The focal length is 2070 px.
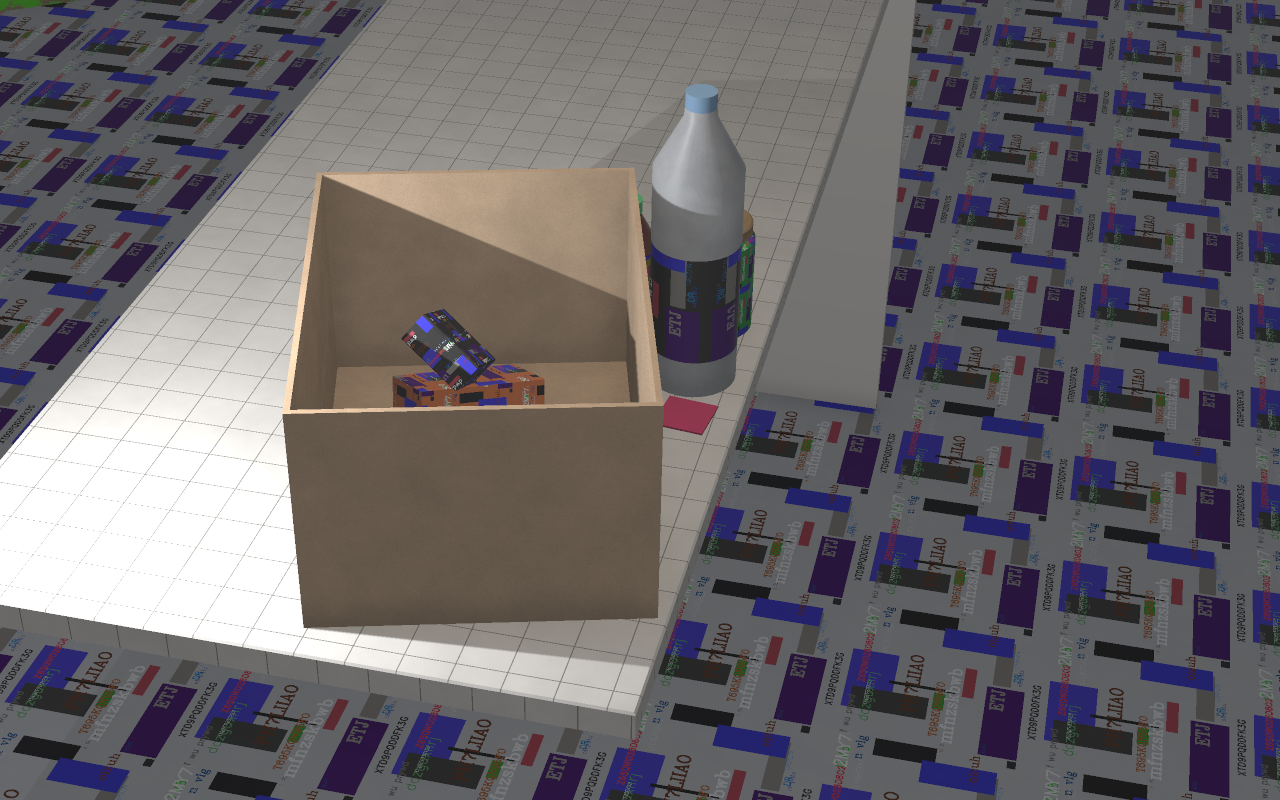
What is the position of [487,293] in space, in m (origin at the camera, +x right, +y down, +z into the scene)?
(-0.150, -0.105, 2.037)

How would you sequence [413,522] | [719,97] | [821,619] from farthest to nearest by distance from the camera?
[821,619], [719,97], [413,522]

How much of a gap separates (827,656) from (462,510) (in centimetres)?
154.0

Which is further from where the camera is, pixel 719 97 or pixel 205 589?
pixel 719 97

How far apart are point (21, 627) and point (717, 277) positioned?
27.85 inches

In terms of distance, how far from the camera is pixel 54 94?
4.67 metres

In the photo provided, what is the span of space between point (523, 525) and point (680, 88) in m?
1.05

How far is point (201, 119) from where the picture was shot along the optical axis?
457.9 cm

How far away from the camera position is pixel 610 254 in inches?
79.56

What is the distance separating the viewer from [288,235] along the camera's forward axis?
2297mm

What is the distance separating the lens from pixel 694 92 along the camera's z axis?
6.248 ft

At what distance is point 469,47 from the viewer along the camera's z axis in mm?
2708

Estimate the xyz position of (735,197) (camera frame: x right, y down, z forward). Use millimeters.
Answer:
(89, -189, 1938)

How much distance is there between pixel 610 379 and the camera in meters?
2.06

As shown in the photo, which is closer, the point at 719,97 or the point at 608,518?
the point at 608,518

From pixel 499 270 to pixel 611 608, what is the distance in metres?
0.42

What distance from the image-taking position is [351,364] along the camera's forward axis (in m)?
2.08

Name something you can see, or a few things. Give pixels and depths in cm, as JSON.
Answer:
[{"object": "tile", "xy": [687, 415], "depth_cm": 201.7}, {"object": "bottle", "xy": [697, 250], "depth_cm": 195.2}]
